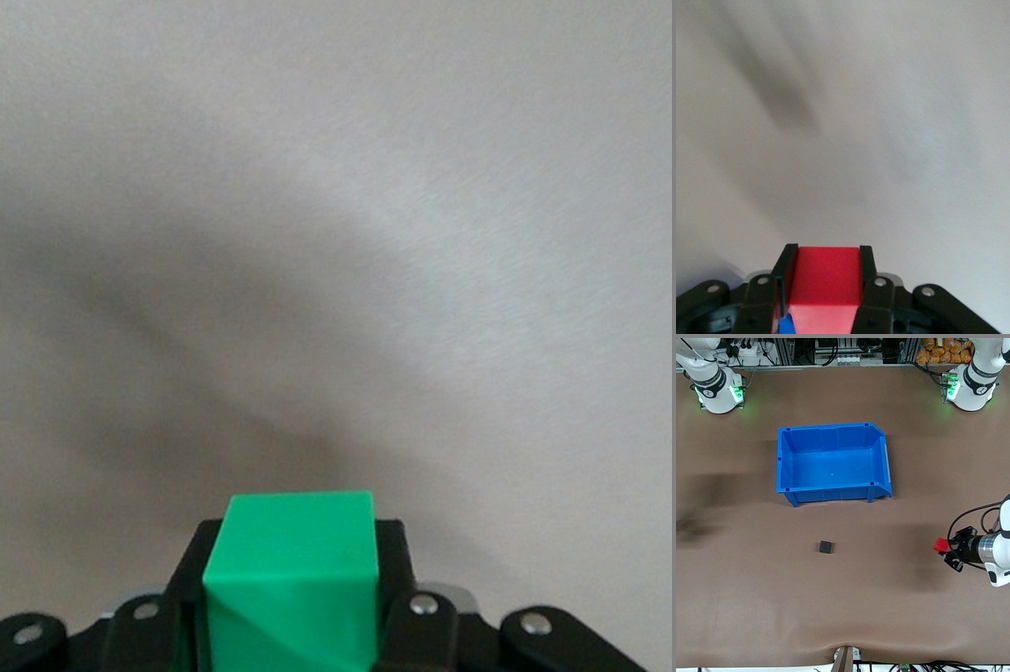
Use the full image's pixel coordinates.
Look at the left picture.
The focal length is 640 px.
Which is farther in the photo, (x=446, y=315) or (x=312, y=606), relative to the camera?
(x=446, y=315)

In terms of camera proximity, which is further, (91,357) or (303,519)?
(91,357)

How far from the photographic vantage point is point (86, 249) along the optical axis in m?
0.19

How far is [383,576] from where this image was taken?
0.13 m

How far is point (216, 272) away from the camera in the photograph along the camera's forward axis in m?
0.19

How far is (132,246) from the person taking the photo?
190 millimetres

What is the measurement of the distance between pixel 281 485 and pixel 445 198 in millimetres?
101

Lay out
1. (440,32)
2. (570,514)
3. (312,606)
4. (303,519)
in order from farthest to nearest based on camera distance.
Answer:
(570,514)
(440,32)
(303,519)
(312,606)

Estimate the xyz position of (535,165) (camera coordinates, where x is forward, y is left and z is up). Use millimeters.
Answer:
(186, -59, 50)

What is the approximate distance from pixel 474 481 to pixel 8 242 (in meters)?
0.16

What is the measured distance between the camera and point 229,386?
0.641 feet

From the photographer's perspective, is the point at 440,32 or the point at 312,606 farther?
the point at 440,32

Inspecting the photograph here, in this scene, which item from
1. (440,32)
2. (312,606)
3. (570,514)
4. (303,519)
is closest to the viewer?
(312,606)

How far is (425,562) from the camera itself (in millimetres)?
203

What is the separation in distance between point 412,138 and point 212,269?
0.07 metres

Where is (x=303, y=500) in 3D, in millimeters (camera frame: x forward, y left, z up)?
(160, 8, -41)

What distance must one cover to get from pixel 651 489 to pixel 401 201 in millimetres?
120

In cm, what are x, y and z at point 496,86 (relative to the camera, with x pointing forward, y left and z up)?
(18.3, -4.7, 7.3)

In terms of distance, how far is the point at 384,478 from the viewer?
0.20m

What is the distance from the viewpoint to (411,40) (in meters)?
0.18

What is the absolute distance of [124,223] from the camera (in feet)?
0.62

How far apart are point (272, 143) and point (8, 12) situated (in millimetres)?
84

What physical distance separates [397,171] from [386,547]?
0.345 feet
